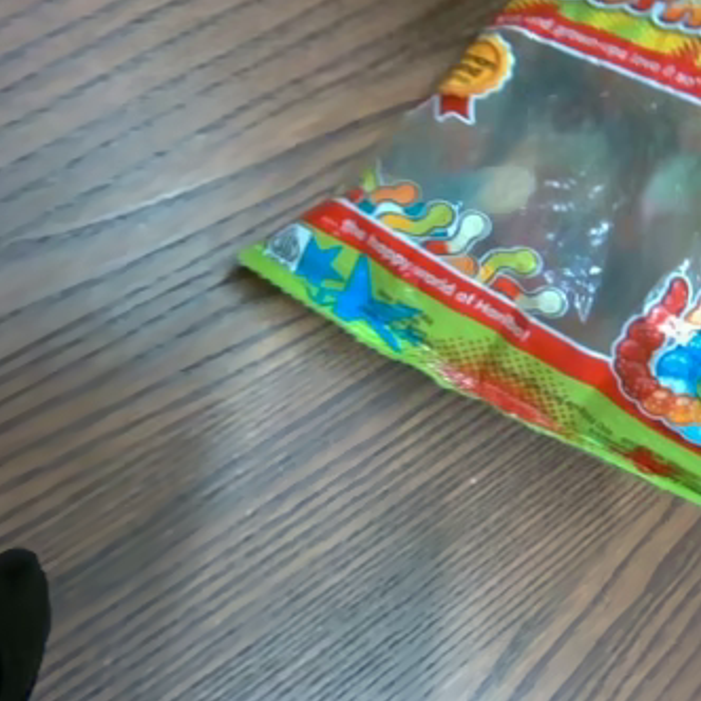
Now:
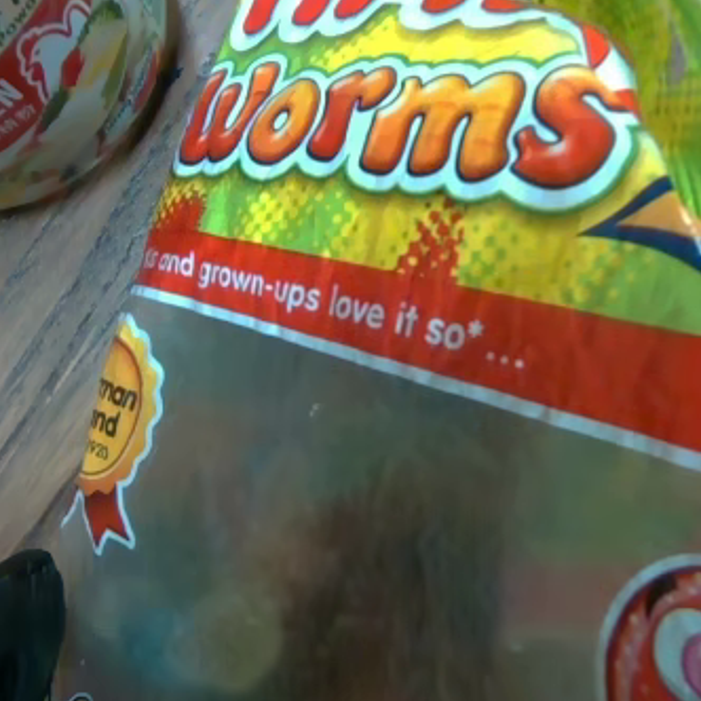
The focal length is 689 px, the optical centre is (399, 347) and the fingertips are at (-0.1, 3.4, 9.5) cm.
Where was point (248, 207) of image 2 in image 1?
[591, 14]
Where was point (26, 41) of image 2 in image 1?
out of view
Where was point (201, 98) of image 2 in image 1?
out of view
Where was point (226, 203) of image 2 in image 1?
[576, 10]
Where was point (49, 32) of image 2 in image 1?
out of view
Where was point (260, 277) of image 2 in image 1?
[594, 39]
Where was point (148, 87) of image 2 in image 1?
out of view
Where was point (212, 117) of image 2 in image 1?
out of view
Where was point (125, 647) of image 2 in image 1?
[442, 164]
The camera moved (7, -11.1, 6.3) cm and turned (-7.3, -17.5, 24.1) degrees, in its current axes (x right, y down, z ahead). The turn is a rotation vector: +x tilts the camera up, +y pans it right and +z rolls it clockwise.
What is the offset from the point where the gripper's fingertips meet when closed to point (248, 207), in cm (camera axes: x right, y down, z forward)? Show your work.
Match in image 1: (591, 14)
Lens distortion: small
Corrected for the turn = (591, 14) rotated by (7.3, 17.5, -24.1) degrees = (651, -258)
Disparity in y = -258 - 207 = -465 px
Pixels from centre = -258 - 347 = -605 px
Depth = (focal length * move down - pixels from centre * move ahead) / disparity = (689 * (-11.1) - (-605) * 6.3) / (-465) = (-7647.9 - (-3811.5)) / (-465) = -3836.4 / (-465) = 8.3 cm
Right of the camera = (x - centre x) * depth / focal length = (248 - 399) * 8.3 / 689 = -1.8 cm
Down from the camera = (y - centre y) * depth / focal length = (207 - 347) * 8.3 / 689 = -1.7 cm
From the fingertips = (right, down, depth) - fingertips = (-1.8, -1.7, 8.3) - (-0.1, 3.4, 9.5) = (-1.7, -5.1, -1.2) cm
Between the fingers? no
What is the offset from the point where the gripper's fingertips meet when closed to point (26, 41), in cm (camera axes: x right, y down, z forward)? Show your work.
Match in image 1: out of view, so can't triangulate
Estimated depth: about 7.9 cm
Right of the camera = (x - centre x) * depth / focal length = (26 - 399) * 7.9 / 689 = -4.3 cm
Down from the camera = (y - centre y) * depth / focal length = (41 - 347) * 7.9 / 689 = -3.5 cm
From the fingertips = (right, down, depth) - fingertips = (-4.3, -3.5, 7.9) - (-0.1, 3.4, 9.5) = (-4.2, -6.9, -1.6) cm
Between the fingers? no
